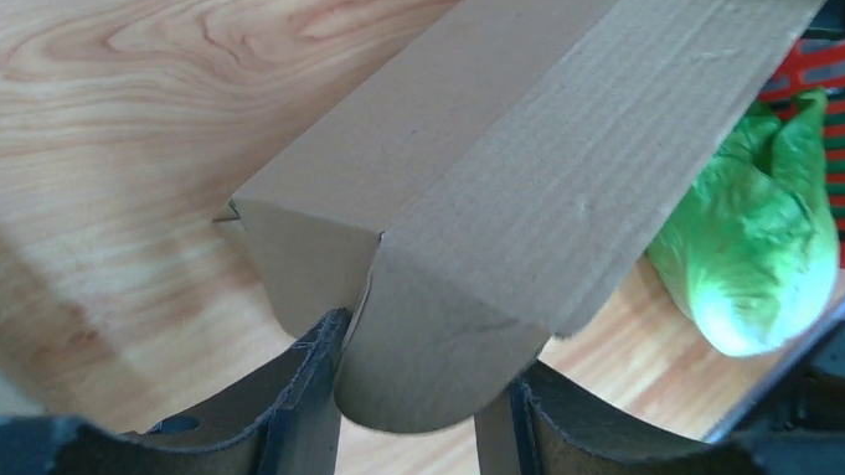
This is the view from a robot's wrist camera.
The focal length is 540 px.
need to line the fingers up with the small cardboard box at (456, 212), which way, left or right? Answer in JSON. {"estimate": "right"}
